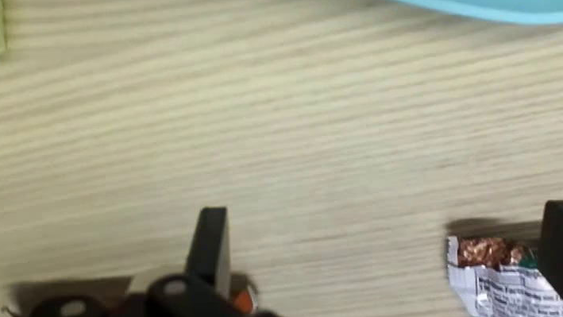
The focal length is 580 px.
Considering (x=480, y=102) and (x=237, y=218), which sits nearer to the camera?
(x=480, y=102)

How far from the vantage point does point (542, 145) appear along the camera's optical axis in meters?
0.246

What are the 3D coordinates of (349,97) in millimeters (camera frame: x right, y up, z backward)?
(29, 26, -243)

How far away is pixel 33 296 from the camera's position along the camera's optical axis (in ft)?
0.962

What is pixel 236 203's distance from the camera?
266mm

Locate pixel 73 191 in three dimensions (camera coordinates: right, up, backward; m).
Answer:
(-0.097, -0.016, -0.269)

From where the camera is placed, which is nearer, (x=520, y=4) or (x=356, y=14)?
(x=520, y=4)

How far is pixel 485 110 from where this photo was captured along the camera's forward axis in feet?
0.792

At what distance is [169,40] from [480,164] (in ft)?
0.465

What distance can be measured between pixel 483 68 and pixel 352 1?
0.060 metres

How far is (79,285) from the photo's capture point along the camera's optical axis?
0.948 feet

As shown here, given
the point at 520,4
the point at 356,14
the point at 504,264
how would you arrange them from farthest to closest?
the point at 504,264 > the point at 356,14 > the point at 520,4

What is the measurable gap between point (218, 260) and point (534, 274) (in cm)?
17.1

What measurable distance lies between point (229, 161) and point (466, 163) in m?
0.103

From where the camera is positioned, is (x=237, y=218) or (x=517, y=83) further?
(x=237, y=218)

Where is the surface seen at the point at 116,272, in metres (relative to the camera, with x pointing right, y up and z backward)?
(-0.082, -0.056, -0.285)

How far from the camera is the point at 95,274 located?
286 mm

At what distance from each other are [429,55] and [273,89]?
65 millimetres

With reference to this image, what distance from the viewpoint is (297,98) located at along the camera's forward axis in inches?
9.63

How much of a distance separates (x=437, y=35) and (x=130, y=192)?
0.496 ft

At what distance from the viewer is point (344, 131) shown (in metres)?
0.249

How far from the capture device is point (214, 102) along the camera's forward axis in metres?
0.247

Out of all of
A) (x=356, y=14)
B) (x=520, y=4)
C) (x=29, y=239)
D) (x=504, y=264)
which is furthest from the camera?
(x=29, y=239)
